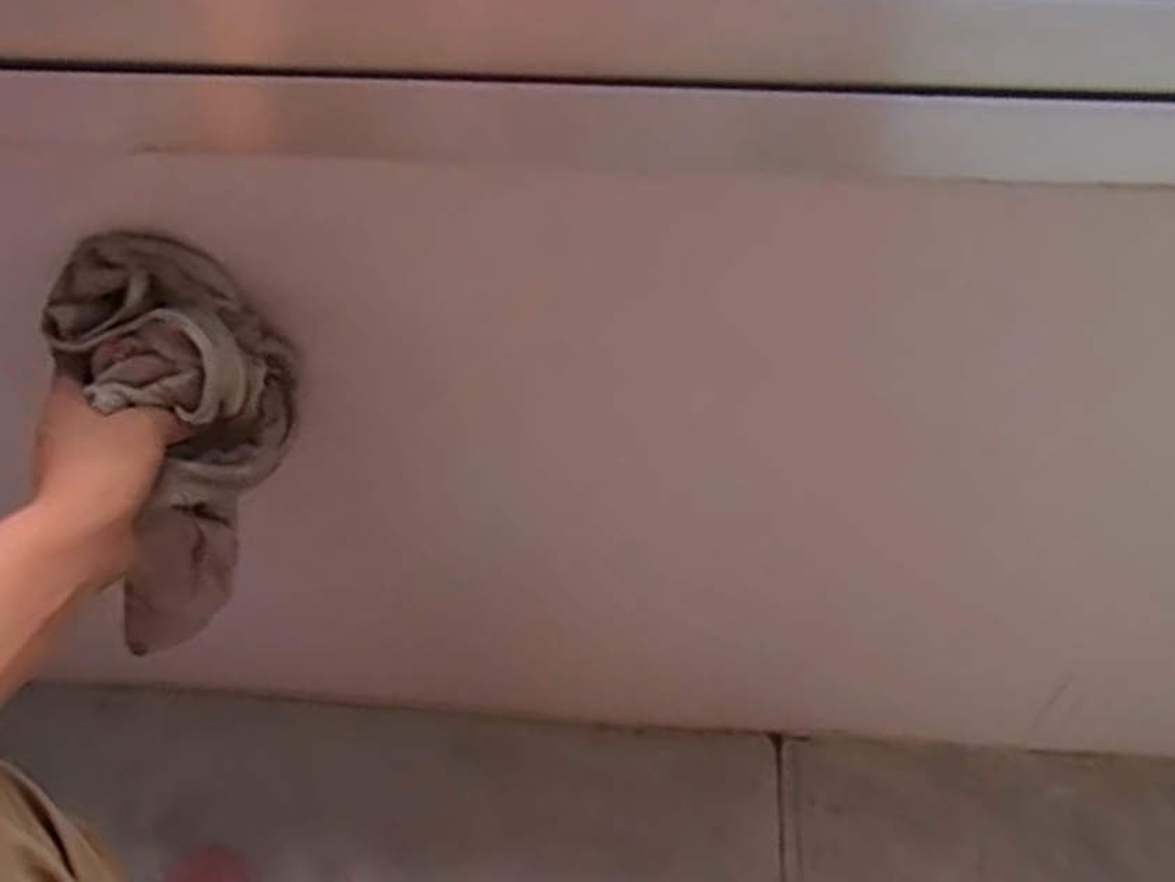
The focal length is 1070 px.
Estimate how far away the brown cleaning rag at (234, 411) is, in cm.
61.3
